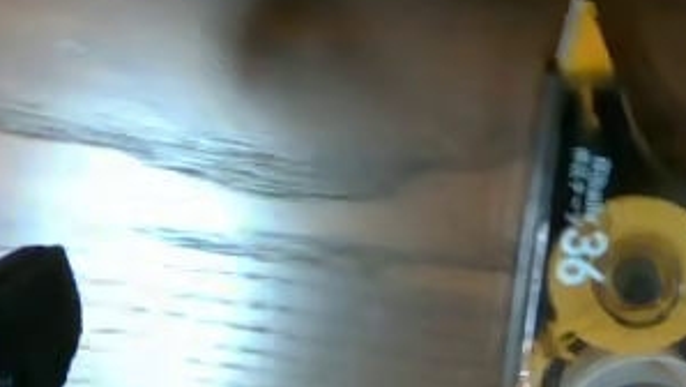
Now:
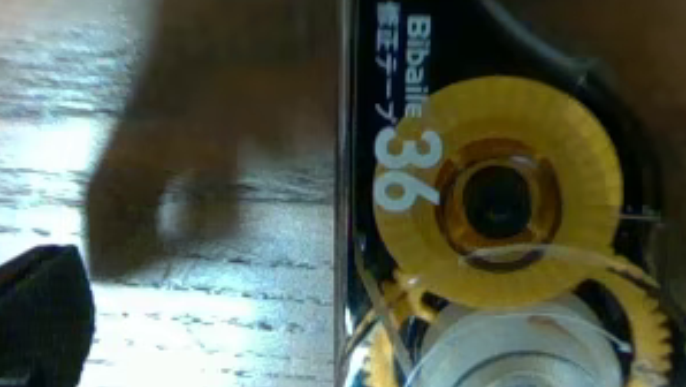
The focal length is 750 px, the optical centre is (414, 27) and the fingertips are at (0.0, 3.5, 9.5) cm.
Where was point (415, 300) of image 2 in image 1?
[561, 345]
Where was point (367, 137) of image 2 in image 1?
[555, 233]
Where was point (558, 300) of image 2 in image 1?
[668, 349]
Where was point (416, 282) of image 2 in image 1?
[569, 333]
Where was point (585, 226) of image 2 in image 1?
out of view
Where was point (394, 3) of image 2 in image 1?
[586, 148]
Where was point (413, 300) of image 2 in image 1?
[559, 345]
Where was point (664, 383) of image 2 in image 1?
out of view
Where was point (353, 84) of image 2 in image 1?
[548, 196]
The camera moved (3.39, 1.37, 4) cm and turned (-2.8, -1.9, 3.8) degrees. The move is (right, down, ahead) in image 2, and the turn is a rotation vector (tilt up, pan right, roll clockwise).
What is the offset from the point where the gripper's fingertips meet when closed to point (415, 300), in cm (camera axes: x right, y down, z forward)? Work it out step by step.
Match in image 1: (561, 345)
Lens distortion: small
Without the rotation = (561, 345) rotated by (2.8, 1.9, -3.8) degrees = (603, 294)
Disparity in x = 603 - 415 = 188 px
Pixels from centre = 603 - 414 = 189 px
Depth = (focal length · move right - pixels from centre · move ahead) / disparity = (750 · 3.39 - 189 · 4) / 188 = (2542.5 - 756) / 188 = 1786.5 / 188 = 9.5 cm
Right of the camera = (x - centre x) · depth / focal length = (415 - 414) · 9.5 / 750 = 0.0 cm
Down from the camera = (y - centre y) · depth / focal length = (300 - 27) · 9.5 / 750 = 3.5 cm
Offset = (right, down, depth) - fingertips = (0.0, 3.5, 9.5) - (0.0, 3.5, 9.5) = (0.0, 0.0, 0.0) cm
Between the fingers? yes
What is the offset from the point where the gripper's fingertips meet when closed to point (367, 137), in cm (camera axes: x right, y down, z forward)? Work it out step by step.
Match in image 1: (555, 233)
Lens distortion: small
Without the rotation = (555, 233) rotated by (2.8, 1.9, -3.8) degrees = (591, 185)
Disparity in x = 591 - 367 = 224 px
Pixels from centre = 591 - 414 = 177 px
Depth = (focal length · move right - pixels from centre · move ahead) / disparity = (750 · 3.39 - 177 · 4) / 224 = (2542.5 - 708) / 224 = 1834.5 / 224 = 8.2 cm
Right of the camera = (x - centre x) · depth / focal length = (367 - 414) · 8.2 / 750 = -0.5 cm
Down from the camera = (y - centre y) · depth / focal length = (137 - 27) · 8.2 / 750 = 1.2 cm
Offset = (right, down, depth) - fingertips = (-0.5, 1.2, 8.2) - (0.0, 3.5, 9.5) = (-0.5, -2.3, -1.3) cm
Between the fingers? no
